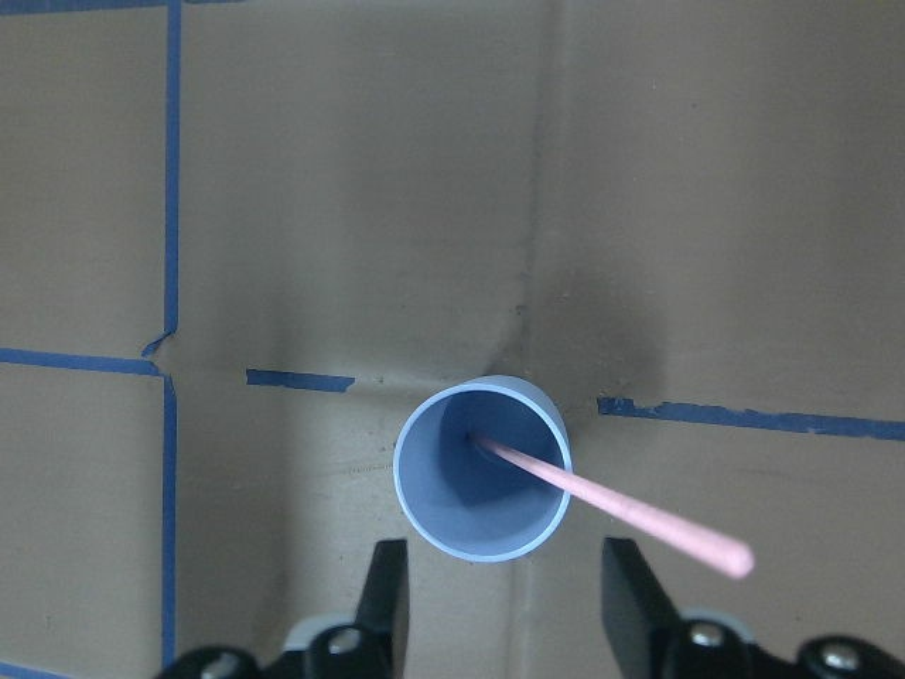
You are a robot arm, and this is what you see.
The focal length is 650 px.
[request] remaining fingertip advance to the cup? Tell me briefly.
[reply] Around 17.3 cm forward.
